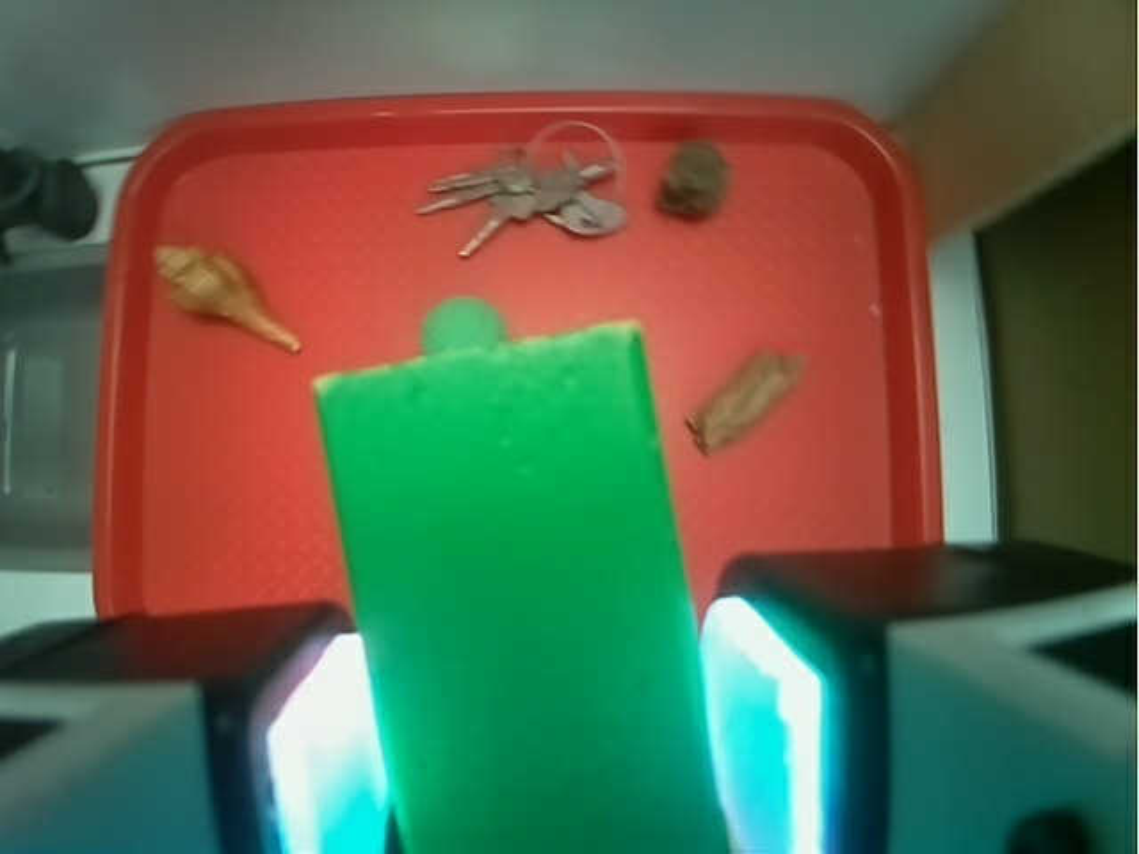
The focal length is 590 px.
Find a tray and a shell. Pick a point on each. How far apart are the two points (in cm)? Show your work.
Tray: pixel (216, 516), depth ≈ 28.5 cm
Shell: pixel (207, 283), depth ≈ 26.8 cm
Gap in the image plane ≈ 11.1 cm
Depth gap = 28.5 − 26.8 = 1.7 cm
Distance = √(gap in the image plane² + depth gap²) = √(11.1² + 1.7²) = 11.2 cm
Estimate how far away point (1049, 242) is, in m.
0.245
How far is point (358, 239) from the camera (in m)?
0.292
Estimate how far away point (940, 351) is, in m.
0.287
